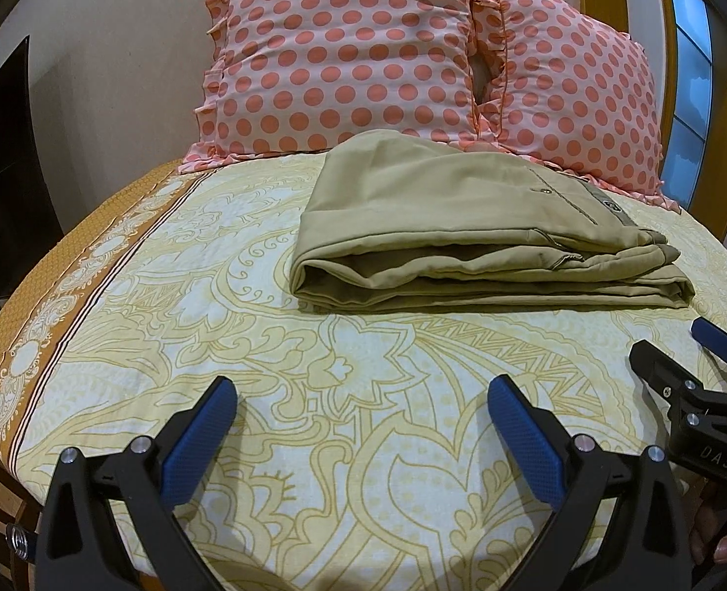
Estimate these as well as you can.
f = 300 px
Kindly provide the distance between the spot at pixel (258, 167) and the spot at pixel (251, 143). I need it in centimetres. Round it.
~8 cm

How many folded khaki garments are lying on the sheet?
There is one folded khaki garment on the sheet.

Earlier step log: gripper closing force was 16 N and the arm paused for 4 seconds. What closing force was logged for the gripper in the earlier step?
The logged closing force was 16 N.

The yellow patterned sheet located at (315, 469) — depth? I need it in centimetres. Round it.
~9 cm

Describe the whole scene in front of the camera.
A folded khaki garment lies on a bed covered with a cream and yellow patterned sheet that has an orange-brown border. Pink polka-dot pillows with ruffled edges rest behind it against a plain wall. Black gripper parts with blue pads reach in from the bottom and right of the view.

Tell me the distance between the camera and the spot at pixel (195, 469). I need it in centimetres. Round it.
~7 cm

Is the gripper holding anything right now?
No, the gripper's jaws are open with nothing between them.

